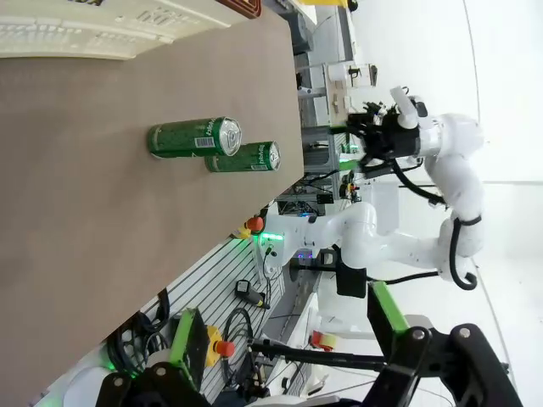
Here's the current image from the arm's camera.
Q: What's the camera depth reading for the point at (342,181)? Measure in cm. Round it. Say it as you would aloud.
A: two hundred ninety-five centimetres
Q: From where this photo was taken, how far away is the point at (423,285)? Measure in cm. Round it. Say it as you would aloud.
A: three hundred ninety-seven centimetres
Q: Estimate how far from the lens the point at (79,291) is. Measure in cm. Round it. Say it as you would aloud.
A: thirty centimetres
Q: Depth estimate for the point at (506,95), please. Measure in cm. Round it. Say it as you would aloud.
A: three hundred forty-eight centimetres
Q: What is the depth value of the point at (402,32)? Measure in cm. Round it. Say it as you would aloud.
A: three hundred ninety-one centimetres
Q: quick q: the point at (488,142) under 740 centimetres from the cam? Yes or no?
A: yes
